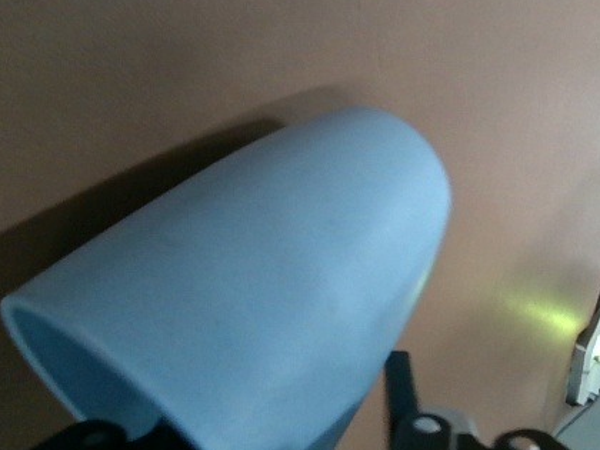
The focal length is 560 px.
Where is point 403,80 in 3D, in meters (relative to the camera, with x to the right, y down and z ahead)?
(0.042, -0.059, 0.220)

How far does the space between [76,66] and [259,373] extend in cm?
8.0

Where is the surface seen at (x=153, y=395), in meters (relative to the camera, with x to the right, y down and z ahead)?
(-0.024, 0.028, 0.098)

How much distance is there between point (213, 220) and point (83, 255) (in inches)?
1.02

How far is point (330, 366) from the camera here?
119 millimetres

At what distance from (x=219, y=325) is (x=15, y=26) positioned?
0.244ft

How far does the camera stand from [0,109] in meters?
0.121

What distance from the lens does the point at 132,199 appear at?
15.2 cm

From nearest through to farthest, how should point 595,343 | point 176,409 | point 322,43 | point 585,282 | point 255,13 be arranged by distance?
point 176,409 < point 255,13 < point 322,43 < point 585,282 < point 595,343

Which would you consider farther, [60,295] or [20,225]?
[20,225]

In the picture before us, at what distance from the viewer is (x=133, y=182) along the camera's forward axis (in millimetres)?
150

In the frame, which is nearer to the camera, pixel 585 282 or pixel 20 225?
pixel 20 225

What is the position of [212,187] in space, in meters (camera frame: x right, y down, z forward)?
(-0.020, -0.009, 0.128)

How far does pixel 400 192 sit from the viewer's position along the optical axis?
0.485 ft

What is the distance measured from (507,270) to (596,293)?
0.376 meters

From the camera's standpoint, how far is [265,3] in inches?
6.24

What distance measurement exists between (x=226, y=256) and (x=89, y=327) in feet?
0.090

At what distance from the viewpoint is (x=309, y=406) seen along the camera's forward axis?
0.377 ft

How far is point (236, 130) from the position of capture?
16.8 cm

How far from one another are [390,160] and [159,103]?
63mm

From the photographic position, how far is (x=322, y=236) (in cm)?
12.5

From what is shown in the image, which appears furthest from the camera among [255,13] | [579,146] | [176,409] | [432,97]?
[579,146]

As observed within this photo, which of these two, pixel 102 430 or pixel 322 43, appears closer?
pixel 102 430
